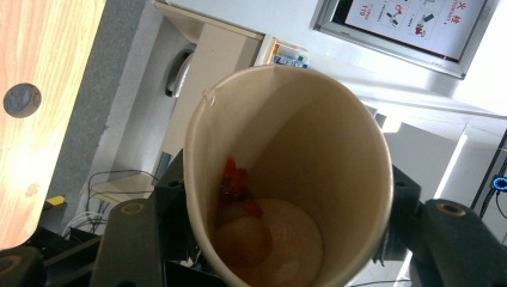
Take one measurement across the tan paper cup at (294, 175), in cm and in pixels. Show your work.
Physical size ≈ 5.7 cm
Endpoints: (184, 175), (391, 175)
Apparent size = 391 − 184 = 207 px
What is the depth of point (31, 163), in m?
0.398
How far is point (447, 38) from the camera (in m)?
1.275
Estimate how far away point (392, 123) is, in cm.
211.9
